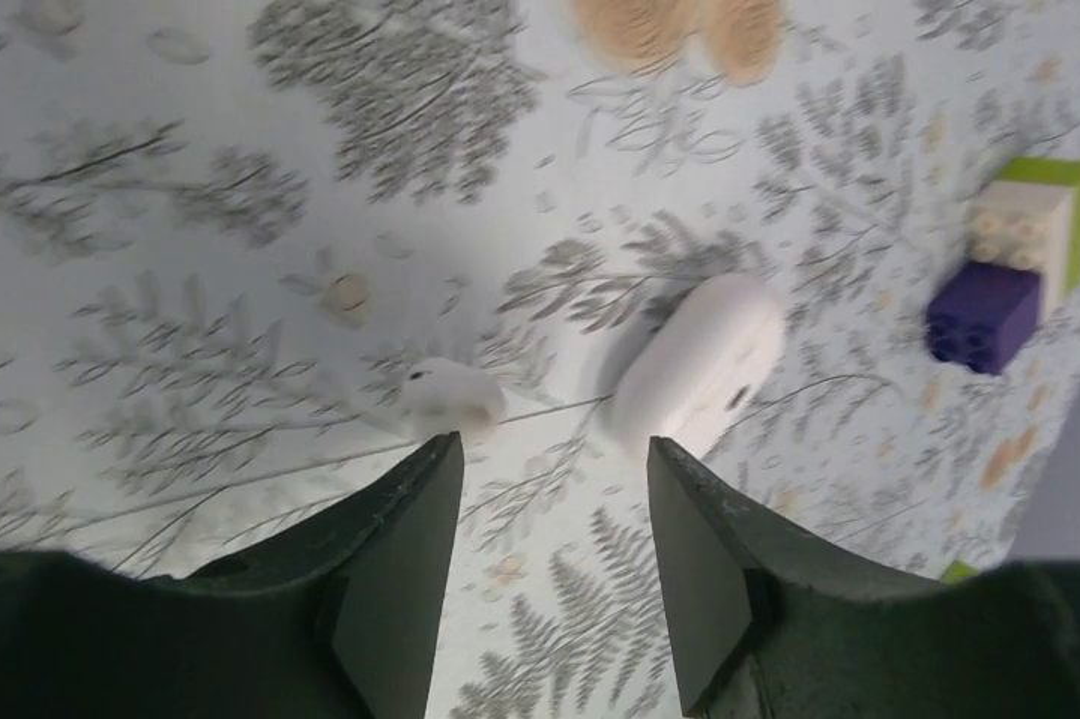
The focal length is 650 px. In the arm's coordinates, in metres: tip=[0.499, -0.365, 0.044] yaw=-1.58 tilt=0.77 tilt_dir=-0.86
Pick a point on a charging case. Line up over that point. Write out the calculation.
Charging case: at (696, 376)
Spot straight below the gripper: (494, 408)
Error right in the picture ≈ 0.054 m
Error up in the picture ≈ 0.002 m
Picture right, in the arm's axes = (cos(yaw), sin(yaw)) = (cos(-1.58), sin(-1.58)) = (-0.009, -1.000)
Picture up, in the arm's axes = (-sin(yaw), cos(yaw)) = (1.000, -0.009)
Move = error right * picture right + error up * picture up = 0.054 * (-0.009, -1.000) + 0.002 * (1.000, -0.009) = (0.002, -0.054) m
Target = tip + move = (0.499, -0.365) + (0.002, -0.054) = (0.501, -0.419) m
Distance to move = sqrt(0.002^2 + (-0.054)^2) = 0.054 m
Lined up already (within 0.02 m)? 0.054 >= 0.02, so no
